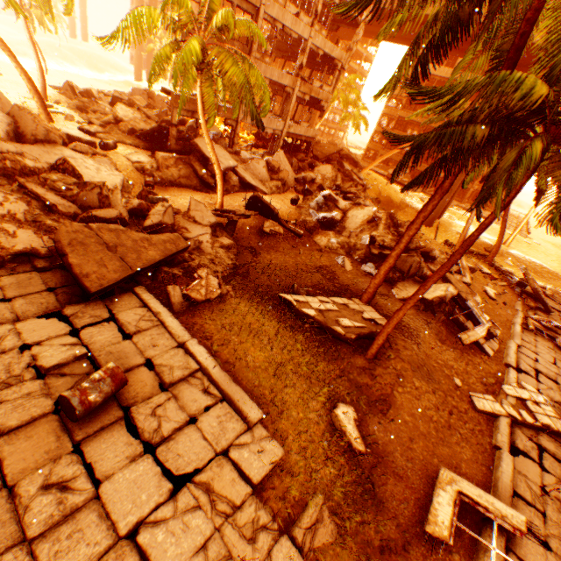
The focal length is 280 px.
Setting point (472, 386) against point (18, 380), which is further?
point (472, 386)

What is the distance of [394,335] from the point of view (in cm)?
1096

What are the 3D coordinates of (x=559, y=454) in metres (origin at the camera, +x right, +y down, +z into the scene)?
(8.67, 5.40, 8.71)

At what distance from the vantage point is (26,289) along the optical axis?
6957 mm

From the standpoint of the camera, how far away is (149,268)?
27.8 feet

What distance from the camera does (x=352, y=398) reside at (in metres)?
7.98

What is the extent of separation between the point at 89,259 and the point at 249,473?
20.6ft

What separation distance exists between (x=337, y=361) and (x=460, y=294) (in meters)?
8.92

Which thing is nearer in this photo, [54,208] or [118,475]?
[118,475]

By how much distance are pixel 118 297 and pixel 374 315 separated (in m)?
8.70

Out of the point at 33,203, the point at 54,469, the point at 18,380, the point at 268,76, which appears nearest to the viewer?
the point at 54,469

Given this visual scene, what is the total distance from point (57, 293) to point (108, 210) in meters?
3.05

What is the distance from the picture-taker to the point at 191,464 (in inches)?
195

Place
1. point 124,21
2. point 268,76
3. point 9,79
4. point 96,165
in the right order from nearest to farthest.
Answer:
point 124,21 < point 96,165 < point 268,76 < point 9,79

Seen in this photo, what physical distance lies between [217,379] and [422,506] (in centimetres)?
556

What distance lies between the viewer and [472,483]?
7.20 meters

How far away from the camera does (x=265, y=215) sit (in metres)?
15.8

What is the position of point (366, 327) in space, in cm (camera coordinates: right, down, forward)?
(304, 165, 987)

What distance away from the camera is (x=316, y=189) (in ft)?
73.4

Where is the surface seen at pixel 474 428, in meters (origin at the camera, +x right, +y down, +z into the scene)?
(6.05, 4.60, 8.73)

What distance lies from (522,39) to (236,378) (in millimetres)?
9988

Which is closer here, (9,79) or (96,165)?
(96,165)

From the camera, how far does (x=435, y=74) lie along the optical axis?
40688mm
